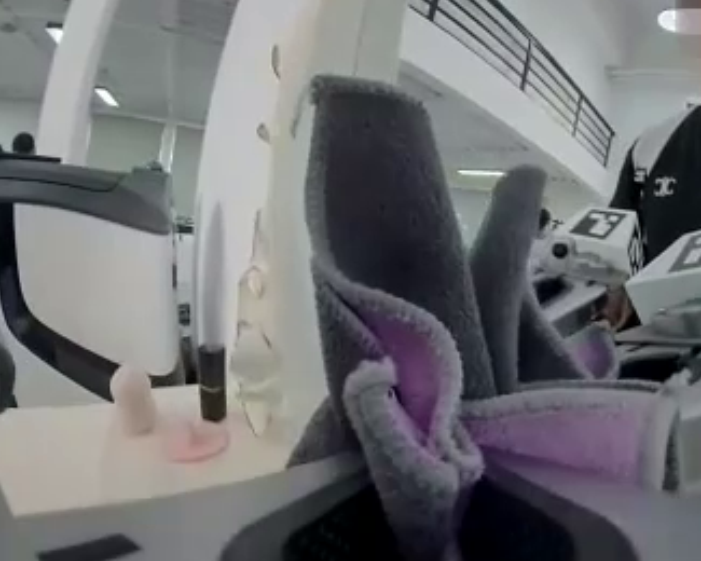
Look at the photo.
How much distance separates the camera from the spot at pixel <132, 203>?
58.2 cm
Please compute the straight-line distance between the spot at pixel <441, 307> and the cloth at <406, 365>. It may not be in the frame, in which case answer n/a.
2.1 cm
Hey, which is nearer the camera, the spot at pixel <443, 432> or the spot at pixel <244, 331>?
the spot at pixel <443, 432>
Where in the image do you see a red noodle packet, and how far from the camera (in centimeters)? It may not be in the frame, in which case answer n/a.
n/a
